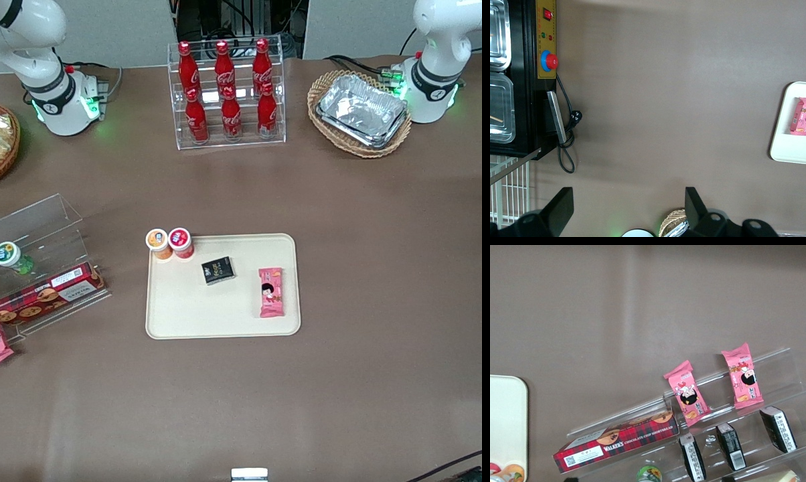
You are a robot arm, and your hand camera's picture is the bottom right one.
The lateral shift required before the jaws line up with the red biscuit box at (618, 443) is 8.3 centimeters left.
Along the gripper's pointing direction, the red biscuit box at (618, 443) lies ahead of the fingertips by 28.8 centimeters.
